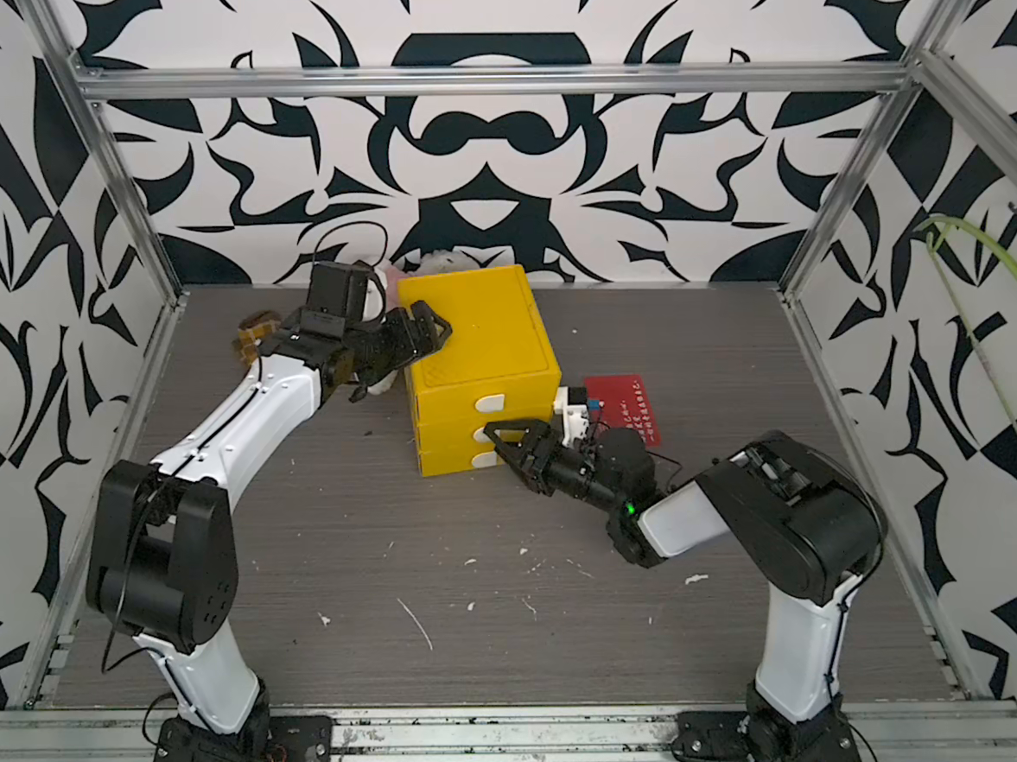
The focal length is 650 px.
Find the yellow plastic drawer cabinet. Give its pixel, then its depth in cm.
(496, 362), 84.2 cm
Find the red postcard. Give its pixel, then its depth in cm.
(624, 403), 106.3 cm
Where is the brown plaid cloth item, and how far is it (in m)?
(246, 341), 1.126 m
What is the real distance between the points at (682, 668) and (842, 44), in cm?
87.8
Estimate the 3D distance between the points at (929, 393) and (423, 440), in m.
0.718
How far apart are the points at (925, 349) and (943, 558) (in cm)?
29.3
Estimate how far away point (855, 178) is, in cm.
106.4
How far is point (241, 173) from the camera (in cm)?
107.8
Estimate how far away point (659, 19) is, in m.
0.899
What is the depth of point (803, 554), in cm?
50.8
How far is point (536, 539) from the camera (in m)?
0.922
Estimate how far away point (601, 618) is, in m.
0.856
